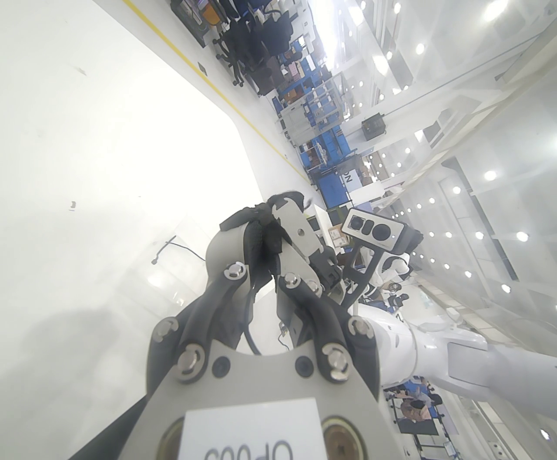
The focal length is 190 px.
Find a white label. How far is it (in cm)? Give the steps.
Pixel: (250, 429)
Edge pixels: (182, 429), (321, 429)
Span in pixels = 321 - 182 = 139 px
Real span ≈ 3.5 cm
Distance from the camera = focal length · real span / span in pixels = 190 · 3.5 / 139 = 4.8 cm
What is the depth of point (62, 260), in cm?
18.3
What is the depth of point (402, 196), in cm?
596.2
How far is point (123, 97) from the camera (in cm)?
31.2
